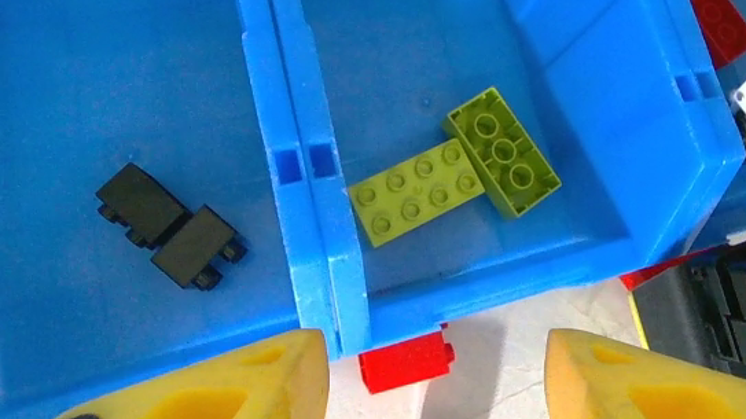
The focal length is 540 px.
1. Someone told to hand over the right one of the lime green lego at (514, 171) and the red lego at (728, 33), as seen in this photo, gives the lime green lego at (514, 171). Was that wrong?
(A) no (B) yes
(B)
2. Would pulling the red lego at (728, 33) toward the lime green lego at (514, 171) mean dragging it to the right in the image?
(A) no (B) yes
(A)
